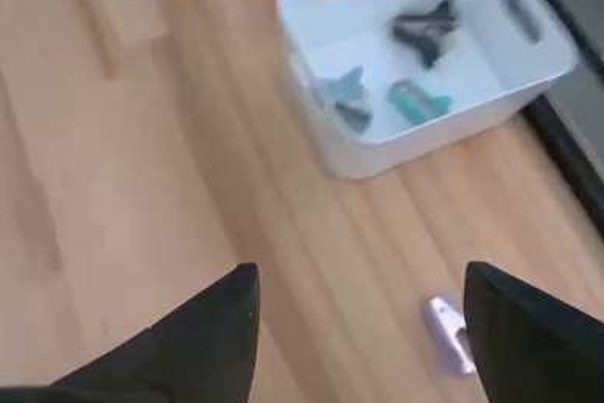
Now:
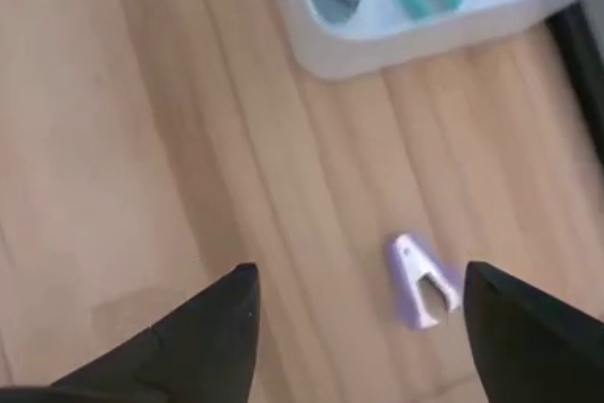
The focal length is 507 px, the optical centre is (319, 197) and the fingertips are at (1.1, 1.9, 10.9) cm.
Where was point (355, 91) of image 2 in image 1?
[378, 186]
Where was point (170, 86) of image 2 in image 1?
[231, 201]
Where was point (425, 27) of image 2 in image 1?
[426, 127]
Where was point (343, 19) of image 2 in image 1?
[361, 130]
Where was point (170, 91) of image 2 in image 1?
[232, 205]
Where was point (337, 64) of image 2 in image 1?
[361, 166]
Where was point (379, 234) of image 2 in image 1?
[416, 300]
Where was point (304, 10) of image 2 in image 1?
[331, 127]
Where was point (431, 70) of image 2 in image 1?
[437, 162]
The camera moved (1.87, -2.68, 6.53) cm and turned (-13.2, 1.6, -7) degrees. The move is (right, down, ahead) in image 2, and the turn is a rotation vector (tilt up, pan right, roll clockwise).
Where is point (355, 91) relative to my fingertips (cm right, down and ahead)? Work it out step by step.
In image 1: (378, 186)
Lens distortion: small
Without the rotation = (378, 186) rotated by (13.2, -1.6, 7) degrees = (373, 74)
Shift in x = 373 - 355 = 18 px
Pixels from centre = 373 - 319 = 54 px
Depth = (focal length × move right - pixels from centre × move ahead) / shift = (507 × 1.87 - 54 × 6.53) / 18 = (948.09 - 352.62) / 18 = 595.47 / 18 = 33.1 cm
Right of the camera = (x - centre x) × depth / focal length = (355 - 319) × 33.1 / 507 = 2.4 cm
Down from the camera = (y - centre y) × depth / focal length = (91 - 197) × 33.1 / 507 = -6.9 cm
Offset = (right, down, depth) - fingertips = (2.4, -6.9, 33.1) - (1.1, 1.9, 10.9) = (1.3, -8.8, 22.2) cm
Between the fingers? no
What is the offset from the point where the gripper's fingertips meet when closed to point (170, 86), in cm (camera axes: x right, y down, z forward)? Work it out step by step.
In image 1: (231, 201)
Lens distortion: small
Without the rotation = (231, 201) rotated by (13.2, -1.6, 7) degrees = (221, 70)
Shift in x = 221 - 170 = 51 px
Pixels from centre = 221 - 319 = -98 px
Depth = (focal length × move right - pixels from centre × move ahead) / shift = (507 × 1.87 - (-98) × 6.53) / 51 = (948.09 - (-639.94)) / 51 = 1588.03 / 51 = 31.1 cm
Right of the camera = (x - centre x) × depth / focal length = (170 - 319) × 31.1 / 507 = -9.1 cm
Down from the camera = (y - centre y) × depth / focal length = (86 - 197) × 31.1 / 507 = -6.8 cm
Offset = (right, down, depth) - fingertips = (-9.1, -6.8, 31.1) - (1.1, 1.9, 10.9) = (-10.2, -8.7, 20.2) cm
Between the fingers? no
